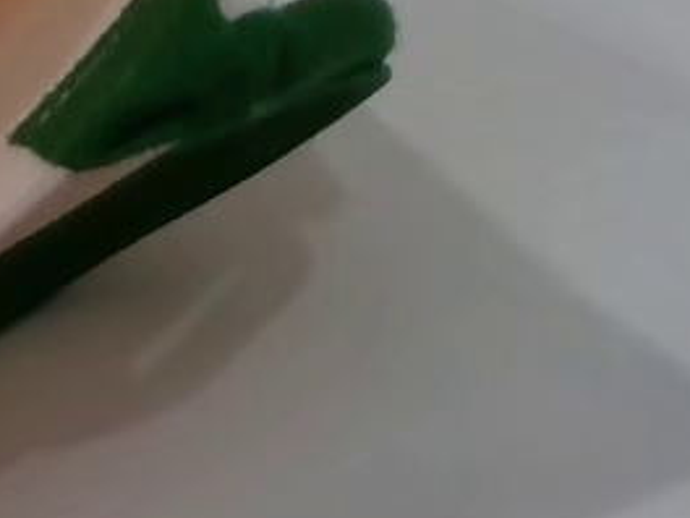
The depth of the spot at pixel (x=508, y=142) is 35.3 centimetres.
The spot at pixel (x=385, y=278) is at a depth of 31.7 centimetres.
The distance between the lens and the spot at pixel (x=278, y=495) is 27.2 centimetres.
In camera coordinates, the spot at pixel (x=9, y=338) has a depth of 31.1 centimetres.
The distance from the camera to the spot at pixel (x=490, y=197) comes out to 33.6 centimetres.
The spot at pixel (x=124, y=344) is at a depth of 30.8 centimetres.
